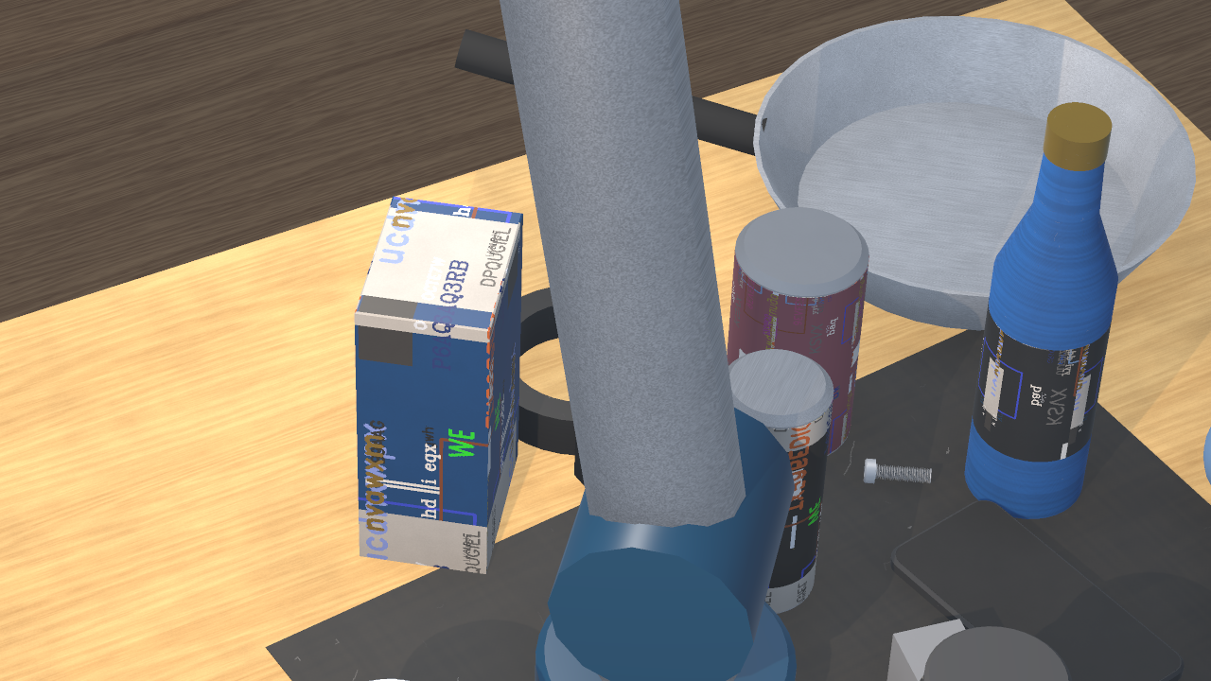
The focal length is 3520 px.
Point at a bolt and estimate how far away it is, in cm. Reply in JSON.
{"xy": [894, 473], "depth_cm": 177.3}
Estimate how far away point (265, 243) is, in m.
1.901
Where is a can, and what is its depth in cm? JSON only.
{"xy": [802, 297], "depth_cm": 170.6}
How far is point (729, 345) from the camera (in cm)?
176.4
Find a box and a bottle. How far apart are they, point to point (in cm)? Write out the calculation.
Box: pixel (438, 383), depth ≈ 164.2 cm
Bottle: pixel (1046, 330), depth ≈ 167.9 cm
Offset across the image ≈ 29.0 cm
Depth offset = 167.9 - 164.2 = 3.7 cm
Distance = sqrt(offset across the image^2 + depth offset^2) = sqrt(29.0^2 + 3.7^2) = 29.2 cm
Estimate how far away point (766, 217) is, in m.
1.742
